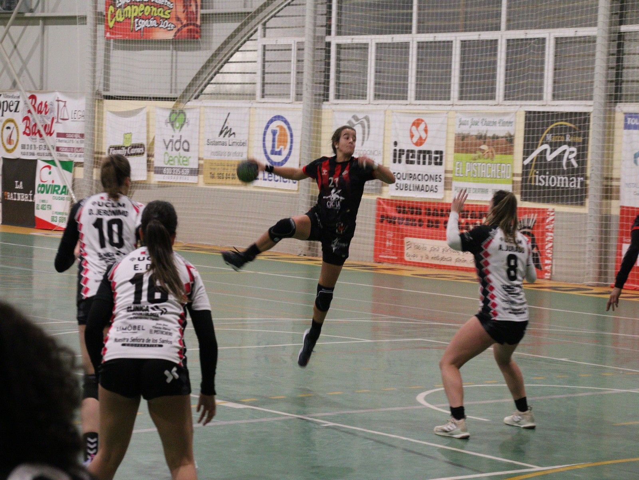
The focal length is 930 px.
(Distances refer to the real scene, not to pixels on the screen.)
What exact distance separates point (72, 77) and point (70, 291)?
15.0 metres

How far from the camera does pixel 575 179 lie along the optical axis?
64.5ft

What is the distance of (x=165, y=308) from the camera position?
4.39m

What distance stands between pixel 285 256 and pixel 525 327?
1631cm

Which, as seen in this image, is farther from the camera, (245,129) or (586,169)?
(245,129)

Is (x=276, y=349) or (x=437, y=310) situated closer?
(x=276, y=349)

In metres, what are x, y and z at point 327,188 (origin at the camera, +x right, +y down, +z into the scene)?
(0.08, -0.54, 9.68)

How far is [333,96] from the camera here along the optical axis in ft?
76.4

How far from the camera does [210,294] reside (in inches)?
617

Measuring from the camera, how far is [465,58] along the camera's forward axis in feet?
70.2

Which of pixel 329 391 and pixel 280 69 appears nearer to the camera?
pixel 329 391

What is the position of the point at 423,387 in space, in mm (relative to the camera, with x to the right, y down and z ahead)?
(1013, 1429, 9055)

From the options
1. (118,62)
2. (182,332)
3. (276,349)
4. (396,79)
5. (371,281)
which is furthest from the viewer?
(118,62)

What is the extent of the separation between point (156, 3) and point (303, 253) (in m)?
8.18

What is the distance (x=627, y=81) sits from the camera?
19.2 meters

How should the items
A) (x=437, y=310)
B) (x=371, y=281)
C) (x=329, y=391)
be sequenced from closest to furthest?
1. (x=329, y=391)
2. (x=437, y=310)
3. (x=371, y=281)

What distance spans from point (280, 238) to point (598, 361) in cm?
420

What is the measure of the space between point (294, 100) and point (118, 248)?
18026mm

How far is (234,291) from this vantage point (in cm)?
1619

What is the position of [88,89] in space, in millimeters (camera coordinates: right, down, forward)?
(-6500, -4226, 26203)

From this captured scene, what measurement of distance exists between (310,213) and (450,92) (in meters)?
12.8

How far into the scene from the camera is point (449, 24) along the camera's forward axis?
21641 millimetres

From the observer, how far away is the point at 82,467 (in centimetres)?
197
